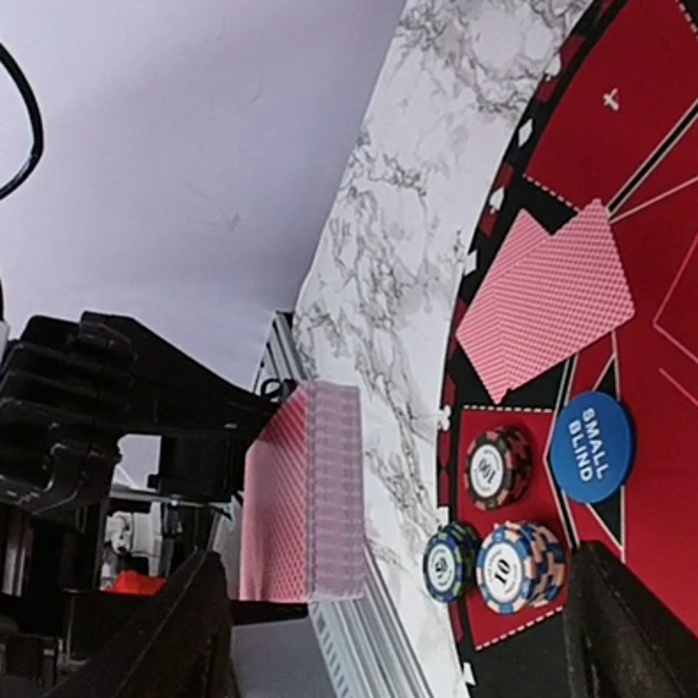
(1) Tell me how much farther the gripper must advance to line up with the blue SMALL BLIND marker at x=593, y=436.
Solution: 0.127 metres.
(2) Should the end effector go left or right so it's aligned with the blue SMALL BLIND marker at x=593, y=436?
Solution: Right.
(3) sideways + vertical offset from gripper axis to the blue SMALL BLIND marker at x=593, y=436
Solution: Right by 0.085 metres, down by 0.082 metres.
